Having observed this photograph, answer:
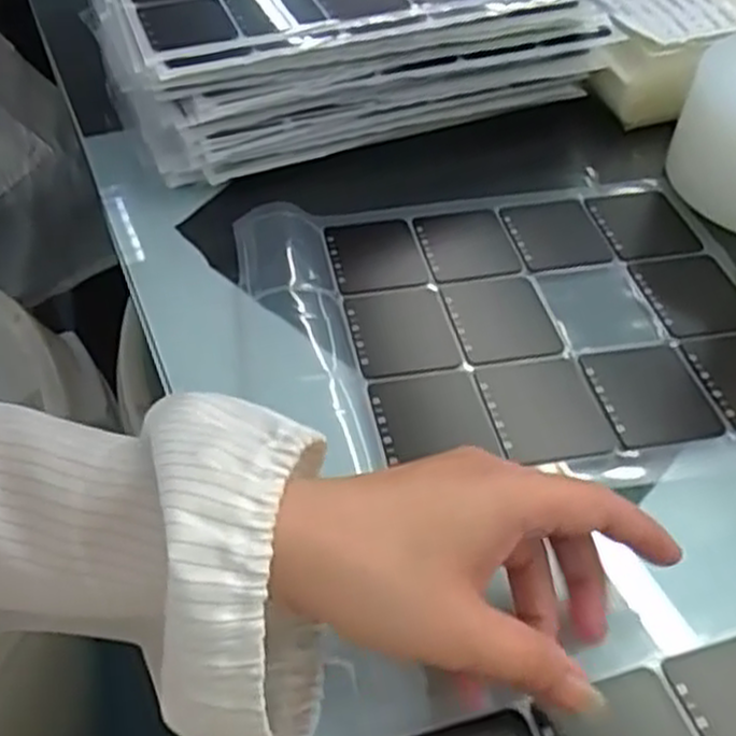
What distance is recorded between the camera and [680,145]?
0.52 meters

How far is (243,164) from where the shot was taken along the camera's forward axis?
0.49 meters

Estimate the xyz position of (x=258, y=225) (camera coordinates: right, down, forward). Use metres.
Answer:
(-0.062, -0.081, 0.466)

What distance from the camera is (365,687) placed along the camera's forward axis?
1.014 ft

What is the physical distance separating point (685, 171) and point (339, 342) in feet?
0.83

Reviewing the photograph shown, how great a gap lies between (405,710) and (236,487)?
105mm

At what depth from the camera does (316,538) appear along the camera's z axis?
0.26m

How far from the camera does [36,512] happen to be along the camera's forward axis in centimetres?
29.0

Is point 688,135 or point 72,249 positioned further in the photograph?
point 72,249

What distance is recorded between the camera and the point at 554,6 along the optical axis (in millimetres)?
488

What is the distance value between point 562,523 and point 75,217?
0.79m

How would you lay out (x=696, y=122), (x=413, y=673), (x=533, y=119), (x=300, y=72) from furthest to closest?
(x=533, y=119) → (x=696, y=122) → (x=300, y=72) → (x=413, y=673)

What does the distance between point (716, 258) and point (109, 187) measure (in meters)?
0.36

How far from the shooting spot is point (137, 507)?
281 millimetres

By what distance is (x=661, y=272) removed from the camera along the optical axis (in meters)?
0.47

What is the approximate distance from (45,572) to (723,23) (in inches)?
20.03

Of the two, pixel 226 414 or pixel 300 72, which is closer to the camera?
pixel 226 414

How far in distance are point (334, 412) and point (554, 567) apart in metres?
0.11

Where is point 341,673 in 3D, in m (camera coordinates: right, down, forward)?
(-0.010, 0.107, 0.311)

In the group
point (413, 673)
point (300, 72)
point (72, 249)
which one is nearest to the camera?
point (413, 673)

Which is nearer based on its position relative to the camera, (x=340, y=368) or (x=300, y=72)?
(x=340, y=368)

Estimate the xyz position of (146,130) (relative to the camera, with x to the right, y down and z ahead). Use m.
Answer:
(-0.127, -0.136, 0.459)

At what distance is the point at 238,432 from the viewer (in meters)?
0.29
